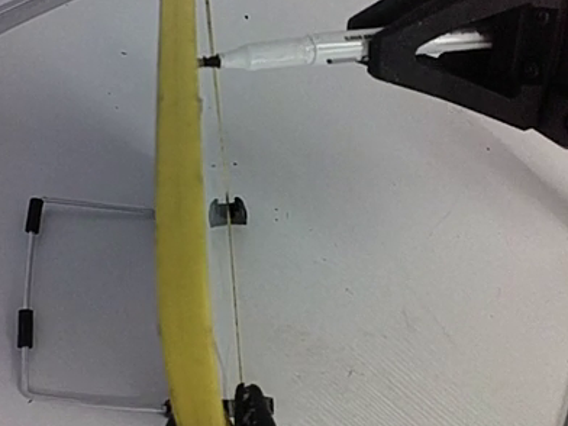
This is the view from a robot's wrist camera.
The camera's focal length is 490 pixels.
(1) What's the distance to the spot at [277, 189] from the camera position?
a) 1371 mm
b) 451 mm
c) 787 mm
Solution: b
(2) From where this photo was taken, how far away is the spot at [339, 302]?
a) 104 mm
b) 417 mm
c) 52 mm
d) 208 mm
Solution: b
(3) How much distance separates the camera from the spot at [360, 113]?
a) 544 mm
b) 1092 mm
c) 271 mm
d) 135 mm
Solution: a
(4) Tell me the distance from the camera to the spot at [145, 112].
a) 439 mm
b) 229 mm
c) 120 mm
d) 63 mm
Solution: a
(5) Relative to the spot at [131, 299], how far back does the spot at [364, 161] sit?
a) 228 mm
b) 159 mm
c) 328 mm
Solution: b
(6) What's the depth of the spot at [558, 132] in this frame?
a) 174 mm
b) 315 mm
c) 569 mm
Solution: a
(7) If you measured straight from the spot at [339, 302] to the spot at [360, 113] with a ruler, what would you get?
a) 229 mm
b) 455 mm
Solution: a
